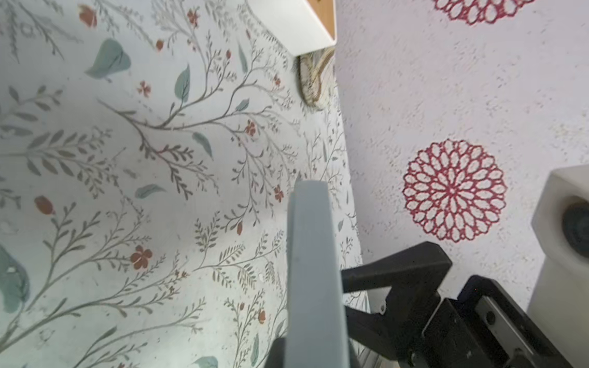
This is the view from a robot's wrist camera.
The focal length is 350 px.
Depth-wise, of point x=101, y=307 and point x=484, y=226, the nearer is point x=101, y=307.
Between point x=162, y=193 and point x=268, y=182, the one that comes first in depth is point x=162, y=193.
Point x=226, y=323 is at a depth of 285 millimeters.
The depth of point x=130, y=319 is 214 millimeters.
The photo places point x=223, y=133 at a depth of 306 millimeters.
